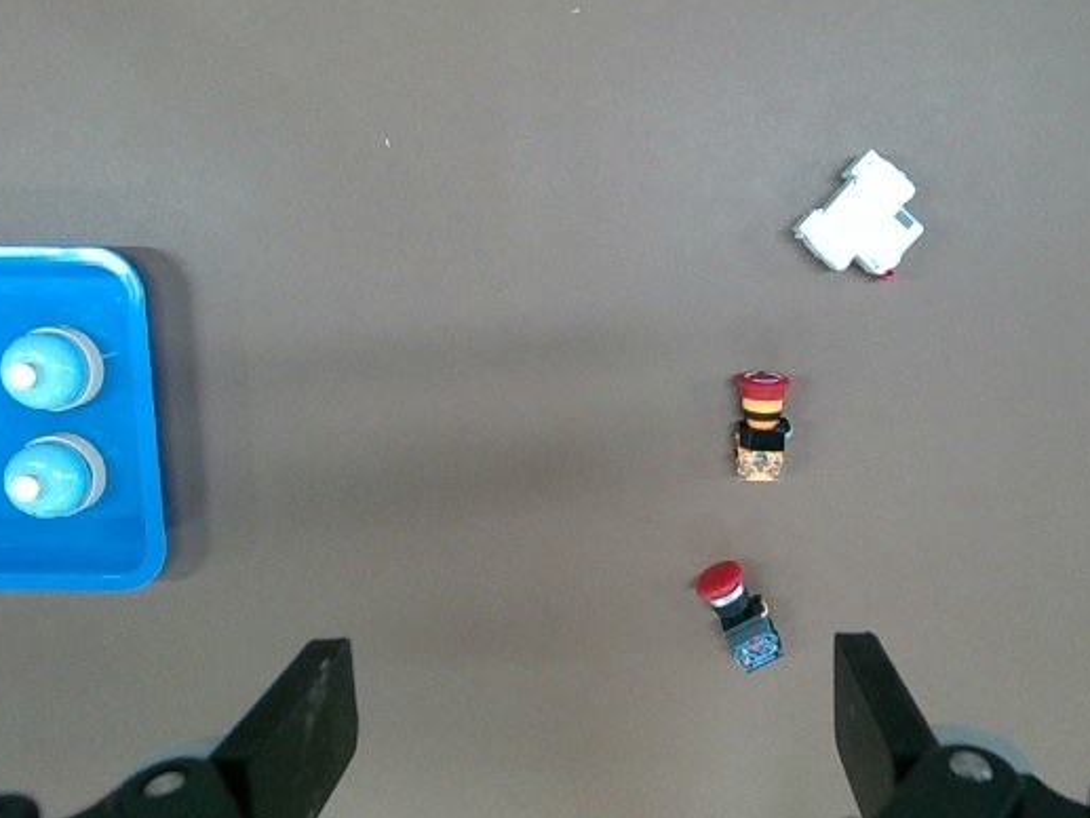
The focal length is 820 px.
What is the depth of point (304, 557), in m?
0.649
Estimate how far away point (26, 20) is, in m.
0.594
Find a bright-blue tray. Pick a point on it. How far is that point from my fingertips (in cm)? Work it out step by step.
Where the fingertips would meet: at (594, 650), depth ≈ 16.4 cm
Bright-blue tray: at (106, 549), depth ≈ 64.6 cm
Ahead = object depth − fingertip depth = 64.6 − 16.4 = 48.2 cm
Right of the fingertips ≈ -42.2 cm
Down from the fingertips ≈ 9.7 cm
Straight-line distance = √(ahead² + right² + down²) = √(48.2² + (-42.2)² + 9.7²) = 64.8 cm
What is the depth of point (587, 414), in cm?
62.6
